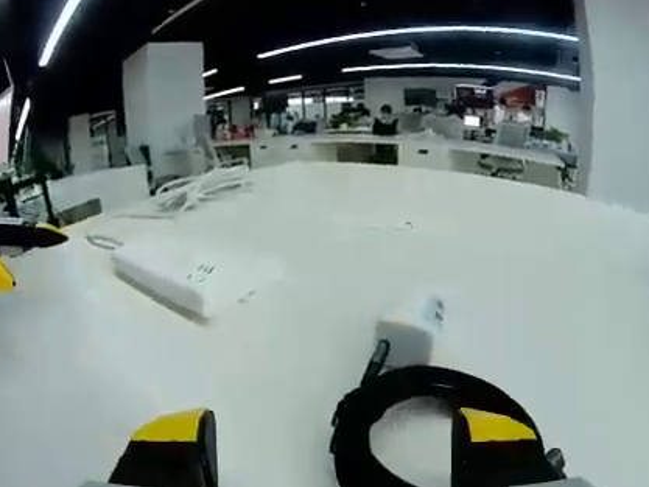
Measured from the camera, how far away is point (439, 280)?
0.992 feet

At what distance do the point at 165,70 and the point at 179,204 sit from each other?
4587mm

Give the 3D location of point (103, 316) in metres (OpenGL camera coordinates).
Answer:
(-0.215, -0.065, -0.260)

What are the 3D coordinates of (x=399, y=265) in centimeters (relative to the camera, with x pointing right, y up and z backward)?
(7.8, -2.2, -33.8)

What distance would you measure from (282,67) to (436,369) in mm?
6079

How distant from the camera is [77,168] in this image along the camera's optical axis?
14.453ft

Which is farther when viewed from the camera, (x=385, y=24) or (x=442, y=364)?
(x=385, y=24)

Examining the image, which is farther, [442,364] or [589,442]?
[442,364]

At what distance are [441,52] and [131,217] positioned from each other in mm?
5462

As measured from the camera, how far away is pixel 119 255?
1.101 ft

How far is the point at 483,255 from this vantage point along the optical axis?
35.5 cm

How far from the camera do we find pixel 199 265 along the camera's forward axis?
278mm

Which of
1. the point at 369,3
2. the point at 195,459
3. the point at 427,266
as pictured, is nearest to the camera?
the point at 195,459

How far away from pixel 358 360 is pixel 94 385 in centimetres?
19.0

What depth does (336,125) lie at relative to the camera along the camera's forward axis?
13.848ft

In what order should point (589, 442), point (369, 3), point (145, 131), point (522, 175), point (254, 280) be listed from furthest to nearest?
point (145, 131), point (369, 3), point (522, 175), point (254, 280), point (589, 442)

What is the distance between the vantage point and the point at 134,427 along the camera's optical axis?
146mm

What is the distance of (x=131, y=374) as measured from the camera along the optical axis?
0.189m

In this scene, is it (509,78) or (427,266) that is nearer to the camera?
(427,266)

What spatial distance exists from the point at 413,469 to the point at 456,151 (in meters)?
2.510

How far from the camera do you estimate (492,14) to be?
317.4 centimetres

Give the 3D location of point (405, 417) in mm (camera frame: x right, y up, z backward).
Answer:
(43, -93, -154)

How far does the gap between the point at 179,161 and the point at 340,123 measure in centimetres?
221.4
